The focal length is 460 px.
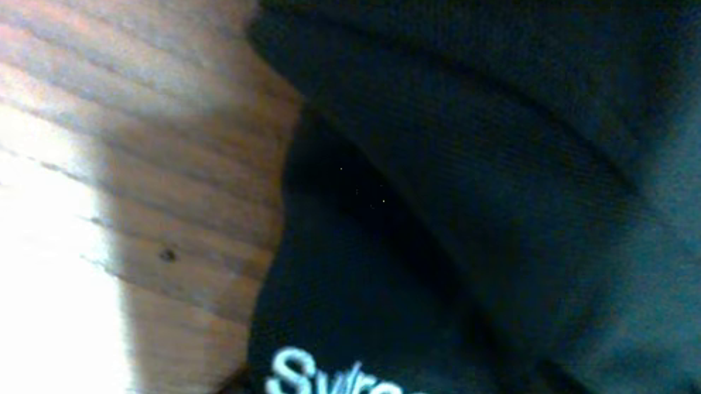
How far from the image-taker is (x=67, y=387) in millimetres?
93

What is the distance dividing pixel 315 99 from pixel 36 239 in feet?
0.181

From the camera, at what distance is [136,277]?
8.9 cm

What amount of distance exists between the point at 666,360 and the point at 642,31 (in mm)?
85

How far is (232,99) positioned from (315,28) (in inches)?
0.75

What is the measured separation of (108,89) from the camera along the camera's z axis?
80 mm

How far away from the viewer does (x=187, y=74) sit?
3.18 inches

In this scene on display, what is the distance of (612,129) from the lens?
92 mm

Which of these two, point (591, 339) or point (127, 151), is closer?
point (127, 151)

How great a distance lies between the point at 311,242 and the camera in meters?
0.085

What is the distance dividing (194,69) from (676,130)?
0.318ft

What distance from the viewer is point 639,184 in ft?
0.314

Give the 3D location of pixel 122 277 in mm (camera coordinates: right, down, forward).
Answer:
(-42, 15, 88)

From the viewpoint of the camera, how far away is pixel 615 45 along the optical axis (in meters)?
0.088

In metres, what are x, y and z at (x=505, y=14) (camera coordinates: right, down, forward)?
(0.028, -0.033, 0.083)

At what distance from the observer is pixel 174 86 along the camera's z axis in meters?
0.081

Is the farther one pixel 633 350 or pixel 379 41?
pixel 633 350

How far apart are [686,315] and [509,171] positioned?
0.069 m

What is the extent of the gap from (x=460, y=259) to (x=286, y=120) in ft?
0.146

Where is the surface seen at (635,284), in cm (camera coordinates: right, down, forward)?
(6.8, 2.1, 10.3)

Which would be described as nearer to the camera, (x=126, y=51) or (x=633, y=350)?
(x=126, y=51)
